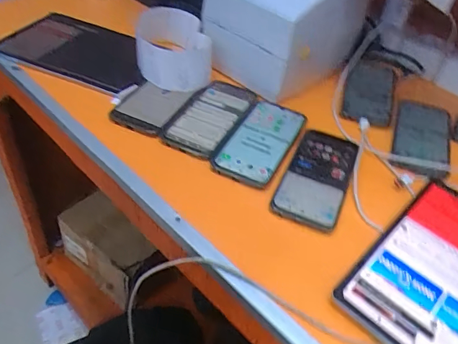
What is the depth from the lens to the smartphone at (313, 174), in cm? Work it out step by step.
Edges: (332, 135), (300, 222)
Actual span across the view ≈ 11.8 cm
Span in the image = √((332 - 300)² + (222 - 135)²) = 93 px
Focal length ≈ 420 px
Distance = focal length × actual span / span in the image = 420 × 11.8 / 93 = 53.3 cm
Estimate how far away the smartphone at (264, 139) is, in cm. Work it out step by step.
Edges: (281, 106), (235, 179)
Actual span across the view ≈ 11.8 cm
Span in the image = √((281 - 235)² + (179 - 106)²) = 86 px
Distance = focal length × actual span / span in the image = 420 × 11.8 / 86 = 57.6 cm
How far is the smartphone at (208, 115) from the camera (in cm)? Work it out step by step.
Edges: (233, 85), (179, 150)
Actual span across the view ≈ 12.0 cm
Span in the image = √((233 - 179)² + (150 - 85)²) = 85 px
Distance = focal length × actual span / span in the image = 420 × 12.0 / 85 = 59.3 cm
